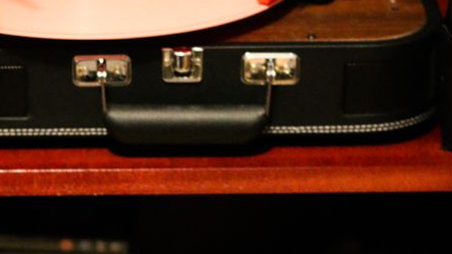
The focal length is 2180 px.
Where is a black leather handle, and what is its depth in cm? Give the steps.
Position in the image: (184, 124)
Endpoints: (107, 124), (265, 124)
Apparent span = 265 - 107 = 158 px
True span ~ 10.7 cm
Distance from the camera = focal length * true span / apparent span = 2180 * 10.7 / 158 = 147.6 cm
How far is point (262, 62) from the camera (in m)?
1.477
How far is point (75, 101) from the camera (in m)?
1.489
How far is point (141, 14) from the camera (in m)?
1.469
